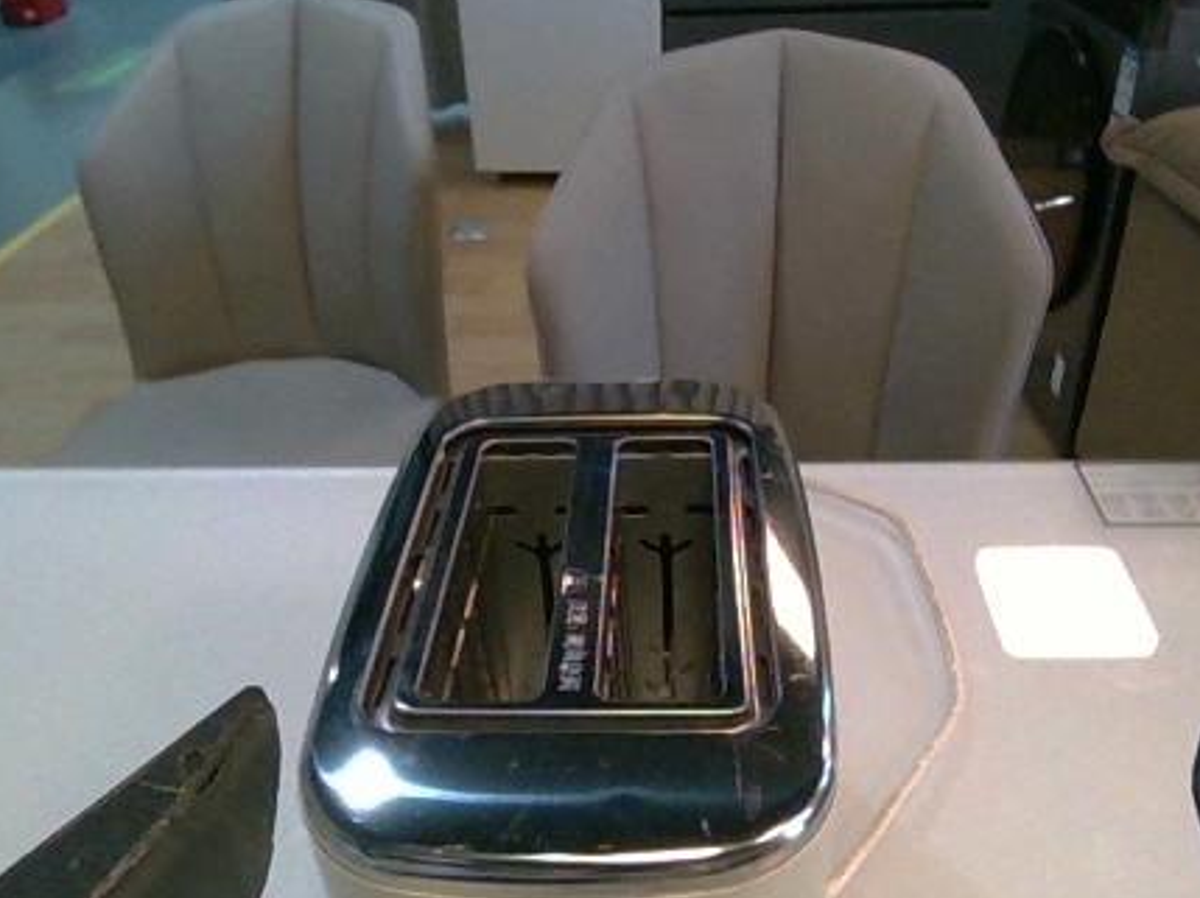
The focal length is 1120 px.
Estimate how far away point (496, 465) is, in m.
0.431
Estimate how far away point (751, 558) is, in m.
0.368
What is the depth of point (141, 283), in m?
1.386
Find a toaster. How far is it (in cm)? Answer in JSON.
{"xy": [572, 751], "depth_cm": 29.4}
